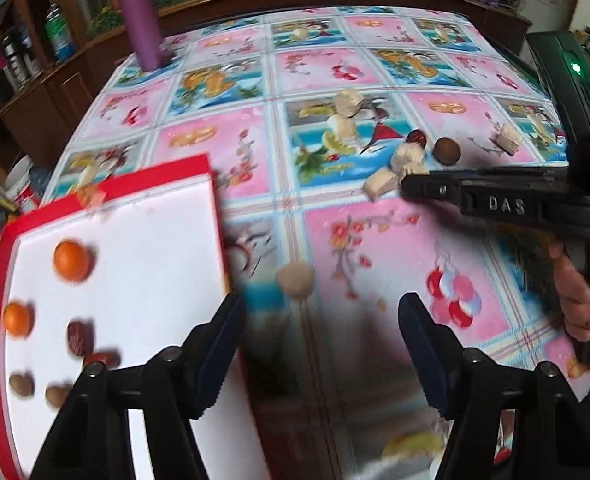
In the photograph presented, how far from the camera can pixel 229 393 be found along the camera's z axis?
0.141 metres

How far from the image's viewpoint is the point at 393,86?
0.292m

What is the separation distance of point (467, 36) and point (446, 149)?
17.91 inches

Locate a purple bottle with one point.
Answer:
[138, 14]

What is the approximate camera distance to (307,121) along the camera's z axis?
0.264 metres

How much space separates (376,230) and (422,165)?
0.226ft

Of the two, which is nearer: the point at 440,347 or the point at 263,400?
the point at 440,347

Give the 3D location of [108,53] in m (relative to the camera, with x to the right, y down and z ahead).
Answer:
(-0.895, -0.832, 0.884)

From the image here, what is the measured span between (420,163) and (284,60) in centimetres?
26.6

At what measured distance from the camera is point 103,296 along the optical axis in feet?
0.571

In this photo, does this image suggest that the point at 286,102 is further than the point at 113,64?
No

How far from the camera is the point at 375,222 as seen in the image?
19.9 cm

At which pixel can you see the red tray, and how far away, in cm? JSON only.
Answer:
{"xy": [139, 268], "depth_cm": 18.6}

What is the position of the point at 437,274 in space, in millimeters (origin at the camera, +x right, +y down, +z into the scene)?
(96, 24, 173)

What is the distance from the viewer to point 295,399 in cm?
14.3

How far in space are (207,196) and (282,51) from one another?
291mm

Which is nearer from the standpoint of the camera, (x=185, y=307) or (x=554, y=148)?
(x=185, y=307)

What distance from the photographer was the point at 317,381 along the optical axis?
5.80 inches

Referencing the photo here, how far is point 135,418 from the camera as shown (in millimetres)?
130
